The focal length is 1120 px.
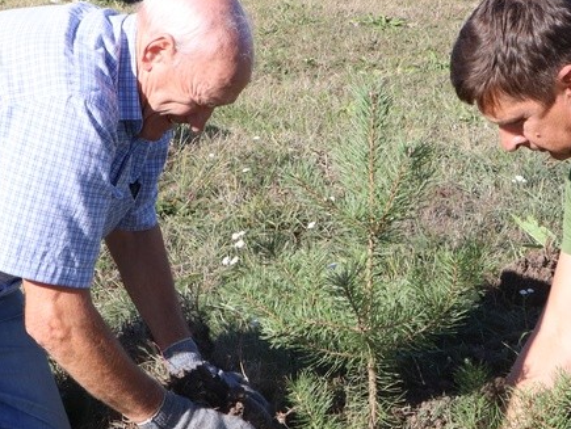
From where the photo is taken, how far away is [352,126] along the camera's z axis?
7.93 feet

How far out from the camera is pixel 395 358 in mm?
2518

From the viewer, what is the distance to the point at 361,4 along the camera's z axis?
323 inches

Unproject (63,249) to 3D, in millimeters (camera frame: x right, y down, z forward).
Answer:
(-437, 70, 2245)

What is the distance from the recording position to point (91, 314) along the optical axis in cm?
233

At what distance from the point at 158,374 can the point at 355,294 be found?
1.02 metres

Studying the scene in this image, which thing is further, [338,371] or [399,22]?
[399,22]

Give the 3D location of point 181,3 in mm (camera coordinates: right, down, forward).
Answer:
(-210, -430, 2295)

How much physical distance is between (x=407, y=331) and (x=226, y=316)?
3.83 ft

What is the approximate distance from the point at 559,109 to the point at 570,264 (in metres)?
0.62

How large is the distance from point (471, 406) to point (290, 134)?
2535 mm

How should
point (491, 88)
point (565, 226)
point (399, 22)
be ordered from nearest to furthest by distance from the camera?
1. point (491, 88)
2. point (565, 226)
3. point (399, 22)

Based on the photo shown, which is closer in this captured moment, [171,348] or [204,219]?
[171,348]

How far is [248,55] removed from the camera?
7.70 feet

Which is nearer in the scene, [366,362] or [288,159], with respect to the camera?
[366,362]

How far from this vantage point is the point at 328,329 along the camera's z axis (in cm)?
234

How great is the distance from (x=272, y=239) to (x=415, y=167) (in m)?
1.60

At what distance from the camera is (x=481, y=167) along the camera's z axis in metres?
4.49

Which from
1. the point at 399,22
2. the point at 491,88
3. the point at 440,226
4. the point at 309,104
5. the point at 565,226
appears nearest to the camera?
the point at 491,88

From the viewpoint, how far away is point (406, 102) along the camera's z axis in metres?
5.49

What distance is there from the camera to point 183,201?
169 inches

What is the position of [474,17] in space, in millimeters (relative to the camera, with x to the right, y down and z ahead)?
(368, -383, 2159)

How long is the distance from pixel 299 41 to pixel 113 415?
419 cm
